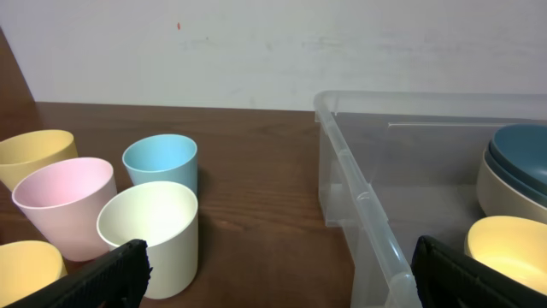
Prompt: In the camera view, which horizontal direction from the gripper is the yellow bowl at (506,240) in?
Response: right

Prompt: Toward the yellow cup at (40,148): must the container at (405,140) shift left or right in the frame?
Response: left

Prompt: To come in line with the gripper, should the dark blue bowl at (519,140) be moved right or left in this photo?
Response: left

Prompt: To bring the container at (405,140) over to the yellow bowl at (506,240), does the robot need to move it down or up in the image?
Response: down

